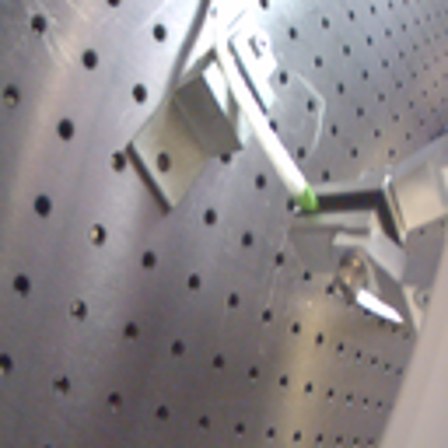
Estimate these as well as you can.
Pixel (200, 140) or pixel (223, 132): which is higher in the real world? pixel (223, 132)
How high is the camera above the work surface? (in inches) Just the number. 5.9
